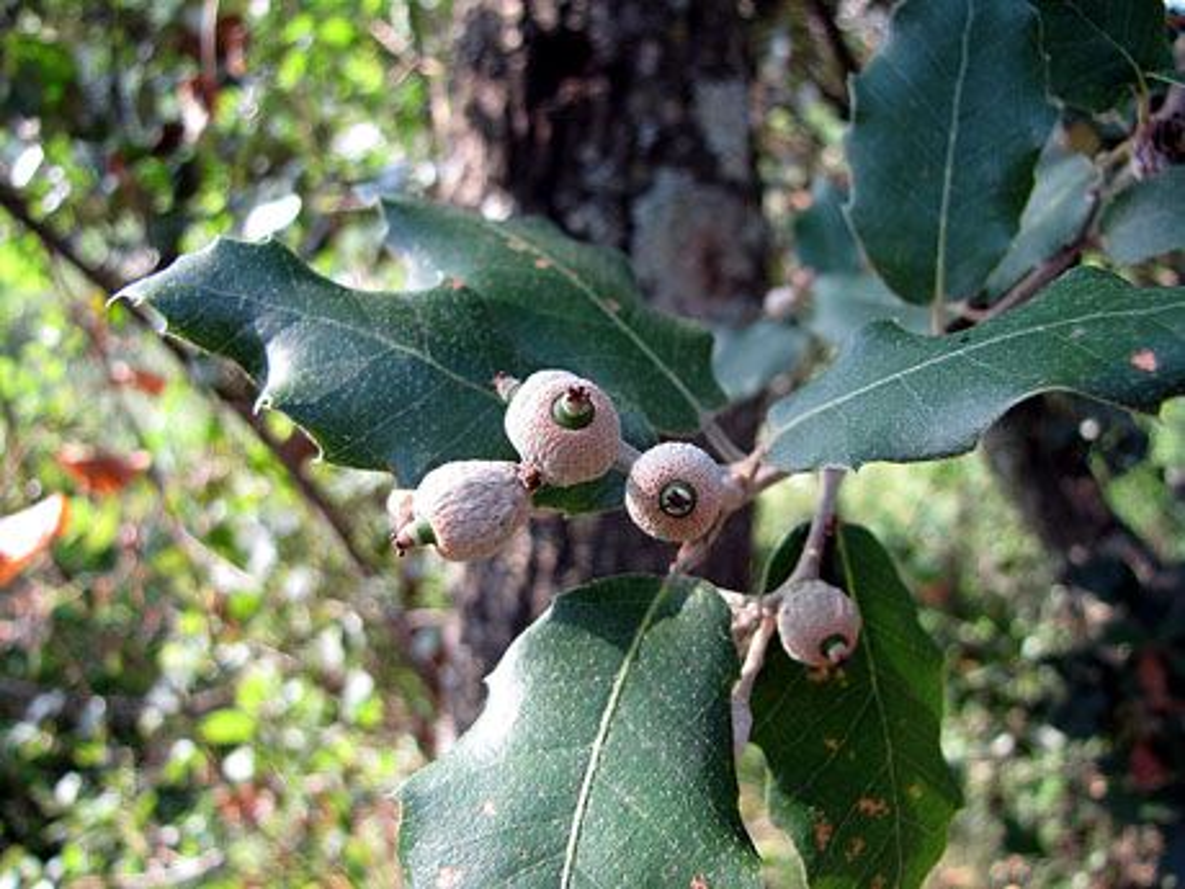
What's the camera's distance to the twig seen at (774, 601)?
140 millimeters
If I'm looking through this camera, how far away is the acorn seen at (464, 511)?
119 millimeters
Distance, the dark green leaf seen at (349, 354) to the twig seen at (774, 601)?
49 millimeters
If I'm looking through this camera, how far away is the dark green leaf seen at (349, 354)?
132 millimeters
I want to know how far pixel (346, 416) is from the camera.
130 millimeters
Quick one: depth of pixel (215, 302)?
131 millimeters
